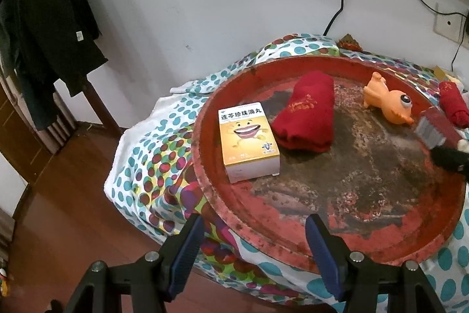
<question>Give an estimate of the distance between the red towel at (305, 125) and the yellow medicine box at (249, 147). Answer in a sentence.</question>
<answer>A string stretched from the red towel at (305, 125) to the yellow medicine box at (249, 147) would measure 2.2 inches.</answer>
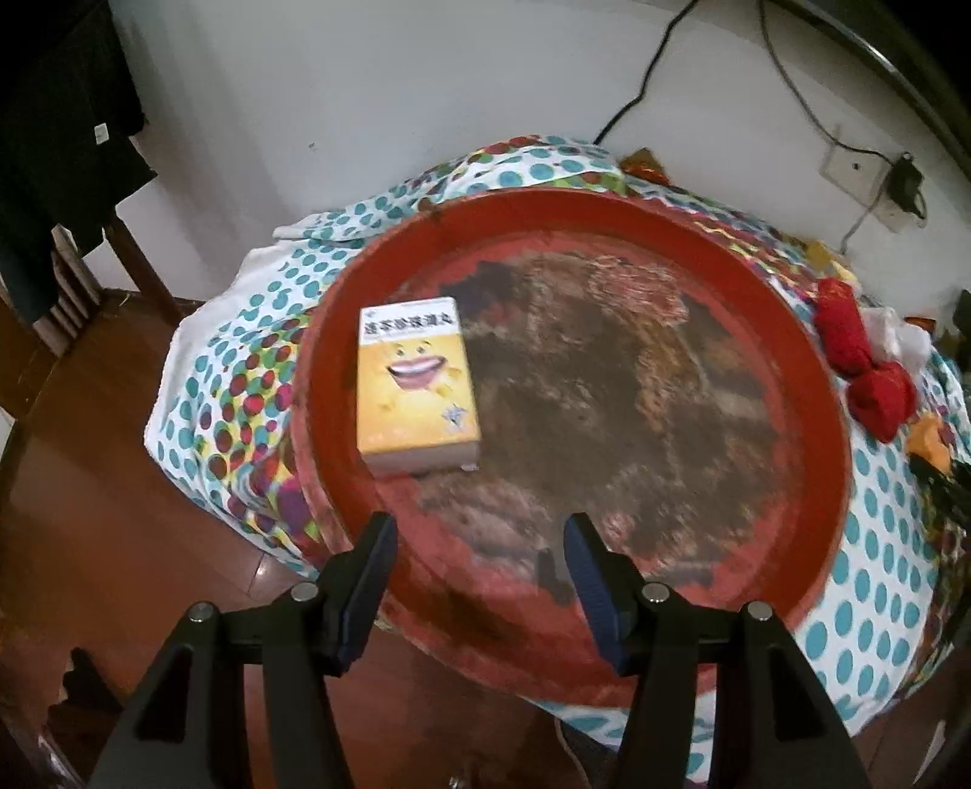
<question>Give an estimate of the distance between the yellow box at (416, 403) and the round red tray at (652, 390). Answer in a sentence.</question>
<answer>A string stretched from the yellow box at (416, 403) to the round red tray at (652, 390) would measure 5.2 inches.</answer>
